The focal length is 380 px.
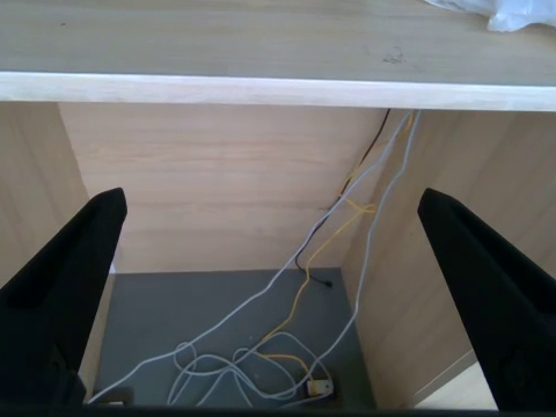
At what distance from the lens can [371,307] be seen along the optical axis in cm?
103.1

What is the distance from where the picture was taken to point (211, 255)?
44.18 inches

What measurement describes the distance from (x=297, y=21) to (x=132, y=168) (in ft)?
2.183

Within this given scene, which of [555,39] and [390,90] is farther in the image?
[555,39]

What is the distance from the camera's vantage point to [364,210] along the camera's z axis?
104.1cm

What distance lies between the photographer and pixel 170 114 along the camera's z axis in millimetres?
770

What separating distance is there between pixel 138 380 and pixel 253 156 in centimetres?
64.1

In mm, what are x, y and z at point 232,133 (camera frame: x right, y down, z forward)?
(-97, -158, 825)

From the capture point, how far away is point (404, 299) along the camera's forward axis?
0.872m

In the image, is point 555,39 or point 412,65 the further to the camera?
point 555,39

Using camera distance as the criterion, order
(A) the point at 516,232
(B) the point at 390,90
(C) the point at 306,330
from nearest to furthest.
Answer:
(B) the point at 390,90
(A) the point at 516,232
(C) the point at 306,330

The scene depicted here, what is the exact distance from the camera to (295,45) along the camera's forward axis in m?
0.240

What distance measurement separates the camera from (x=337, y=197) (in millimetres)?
1015

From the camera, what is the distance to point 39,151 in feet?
2.076

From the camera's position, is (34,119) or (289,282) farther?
(289,282)

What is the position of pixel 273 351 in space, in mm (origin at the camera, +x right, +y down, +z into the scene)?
(-11, 392, 1050)

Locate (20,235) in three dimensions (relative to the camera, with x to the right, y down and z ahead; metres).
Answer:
(-0.391, 0.042, 0.557)

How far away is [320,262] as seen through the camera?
1.202 metres

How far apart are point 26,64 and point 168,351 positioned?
0.963 metres

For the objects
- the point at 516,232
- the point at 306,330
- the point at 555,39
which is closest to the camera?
the point at 555,39

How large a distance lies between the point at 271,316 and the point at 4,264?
2.436 ft

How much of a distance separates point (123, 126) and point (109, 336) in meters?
0.595

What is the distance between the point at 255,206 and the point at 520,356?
36.10 inches
